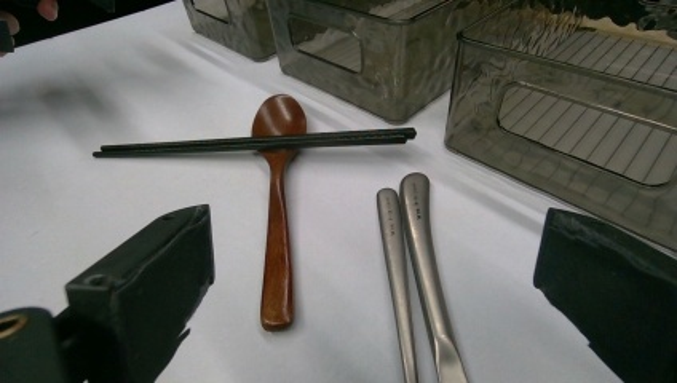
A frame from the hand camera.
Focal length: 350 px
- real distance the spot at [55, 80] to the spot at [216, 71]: 188 millimeters
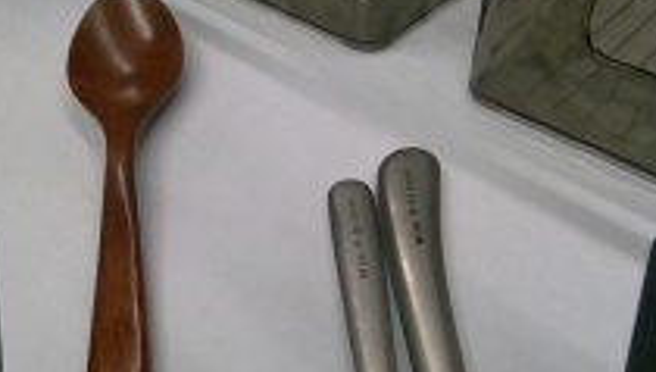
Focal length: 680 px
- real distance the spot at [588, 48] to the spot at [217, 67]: 123 millimeters
